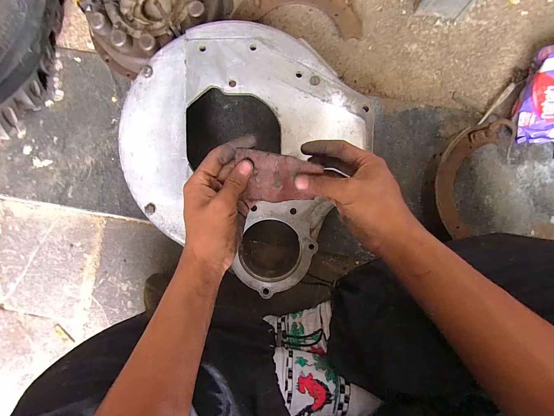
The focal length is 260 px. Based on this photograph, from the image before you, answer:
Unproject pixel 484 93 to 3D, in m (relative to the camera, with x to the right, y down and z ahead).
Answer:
(0.370, -0.203, 0.465)

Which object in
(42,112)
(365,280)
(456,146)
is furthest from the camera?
(42,112)

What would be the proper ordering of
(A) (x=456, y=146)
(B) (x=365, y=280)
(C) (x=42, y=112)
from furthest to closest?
(C) (x=42, y=112), (A) (x=456, y=146), (B) (x=365, y=280)

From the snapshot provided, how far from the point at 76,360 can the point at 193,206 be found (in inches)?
9.22

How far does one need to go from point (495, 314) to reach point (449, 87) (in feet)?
1.342

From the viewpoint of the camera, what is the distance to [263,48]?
1.234 ft

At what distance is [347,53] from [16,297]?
76.1 centimetres

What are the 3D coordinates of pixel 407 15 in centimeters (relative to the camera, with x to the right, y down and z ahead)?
(23.2, -34.1, 46.3)

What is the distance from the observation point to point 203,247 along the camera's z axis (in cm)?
26.3

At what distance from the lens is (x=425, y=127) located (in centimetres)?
46.4

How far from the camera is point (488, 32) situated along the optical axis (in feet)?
1.518

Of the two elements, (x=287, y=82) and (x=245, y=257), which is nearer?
(x=287, y=82)

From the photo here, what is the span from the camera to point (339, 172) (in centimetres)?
33.3

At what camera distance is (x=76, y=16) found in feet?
1.620

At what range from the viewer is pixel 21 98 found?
1.419 feet

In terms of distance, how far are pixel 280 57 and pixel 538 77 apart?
425 mm

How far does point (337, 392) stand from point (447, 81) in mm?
536

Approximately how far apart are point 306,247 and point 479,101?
41.0cm

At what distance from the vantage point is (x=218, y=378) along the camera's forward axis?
313 millimetres

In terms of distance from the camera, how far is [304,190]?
293 millimetres

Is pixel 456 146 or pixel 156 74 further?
pixel 456 146

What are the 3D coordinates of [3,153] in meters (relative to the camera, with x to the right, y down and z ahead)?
(-0.504, -0.101, 0.480)

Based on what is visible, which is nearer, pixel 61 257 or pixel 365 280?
pixel 365 280
